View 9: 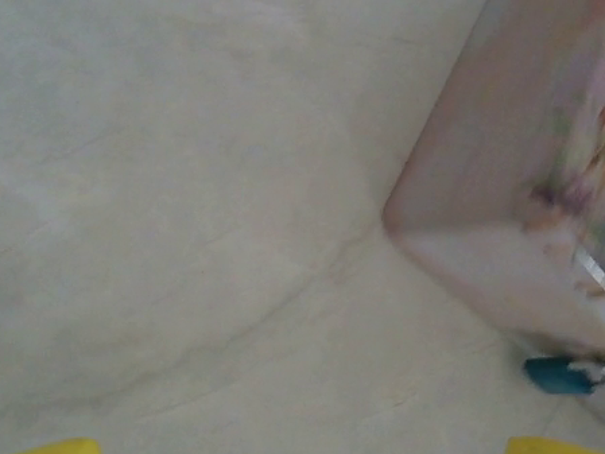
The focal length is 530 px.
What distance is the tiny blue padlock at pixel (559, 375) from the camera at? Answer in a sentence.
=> Its depth is about 262mm.
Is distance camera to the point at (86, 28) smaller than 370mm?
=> Yes.
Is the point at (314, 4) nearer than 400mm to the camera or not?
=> Yes.
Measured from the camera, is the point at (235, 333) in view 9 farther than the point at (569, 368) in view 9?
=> No.
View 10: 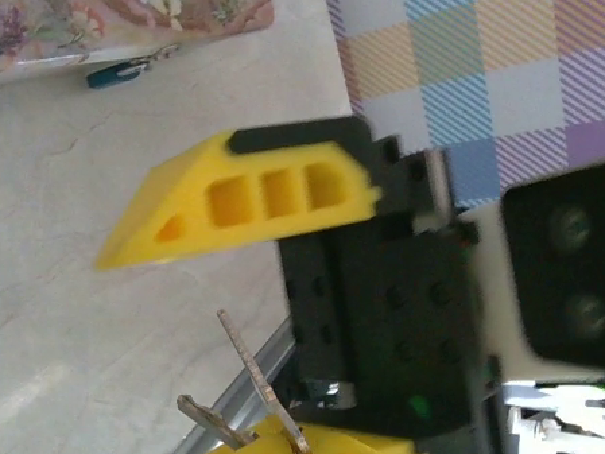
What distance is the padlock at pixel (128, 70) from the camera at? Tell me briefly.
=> Estimated at 332mm.
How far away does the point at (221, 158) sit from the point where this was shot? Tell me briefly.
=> 117mm, roughly.
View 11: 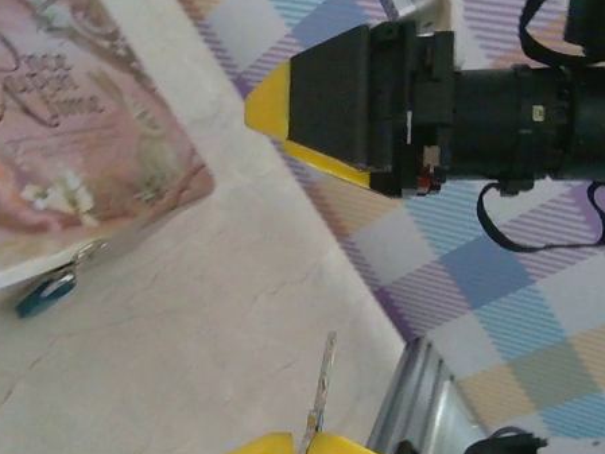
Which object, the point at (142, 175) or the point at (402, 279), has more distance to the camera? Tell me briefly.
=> The point at (402, 279).
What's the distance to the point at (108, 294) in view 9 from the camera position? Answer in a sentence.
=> Its depth is about 180mm.
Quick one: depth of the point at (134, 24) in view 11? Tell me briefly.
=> Close to 549mm.
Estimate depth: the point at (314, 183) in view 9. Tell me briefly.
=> Close to 229mm.
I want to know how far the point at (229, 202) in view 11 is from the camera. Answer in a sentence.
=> That's 523mm.
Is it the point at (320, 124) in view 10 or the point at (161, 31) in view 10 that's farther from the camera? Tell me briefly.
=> the point at (161, 31) in view 10
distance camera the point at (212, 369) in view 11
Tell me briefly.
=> 393mm, roughly.
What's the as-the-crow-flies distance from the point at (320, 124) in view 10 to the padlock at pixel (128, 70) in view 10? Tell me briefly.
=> Somewhere around 245mm.
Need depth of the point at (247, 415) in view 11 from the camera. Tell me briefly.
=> About 396mm.
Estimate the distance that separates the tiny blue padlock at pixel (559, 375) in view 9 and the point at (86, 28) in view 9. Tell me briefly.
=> Somewhere around 260mm.
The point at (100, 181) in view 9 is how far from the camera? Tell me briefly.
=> About 182mm from the camera.
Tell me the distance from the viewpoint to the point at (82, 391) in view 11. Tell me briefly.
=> Depth: 304mm.
